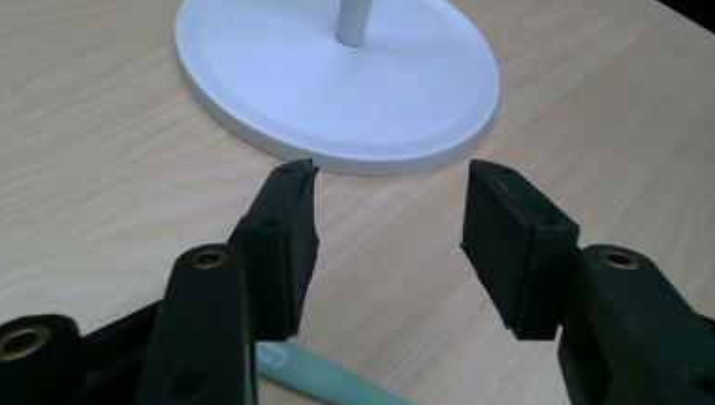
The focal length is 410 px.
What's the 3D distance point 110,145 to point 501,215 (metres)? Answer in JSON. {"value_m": 0.187}
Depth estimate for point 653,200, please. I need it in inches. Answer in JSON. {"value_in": 10.0}
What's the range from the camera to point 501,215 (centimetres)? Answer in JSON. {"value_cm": 8.8}
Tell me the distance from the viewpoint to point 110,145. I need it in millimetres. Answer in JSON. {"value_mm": 196}
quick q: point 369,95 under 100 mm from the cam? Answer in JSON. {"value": false}
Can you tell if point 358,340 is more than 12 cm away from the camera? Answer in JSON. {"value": true}
